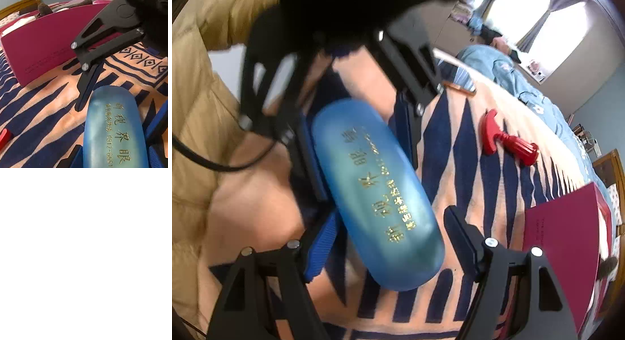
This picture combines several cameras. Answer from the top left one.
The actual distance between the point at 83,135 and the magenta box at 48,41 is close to 16.8 cm.
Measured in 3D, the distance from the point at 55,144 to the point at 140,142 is 9.5 cm.
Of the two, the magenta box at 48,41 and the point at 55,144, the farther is the magenta box at 48,41.
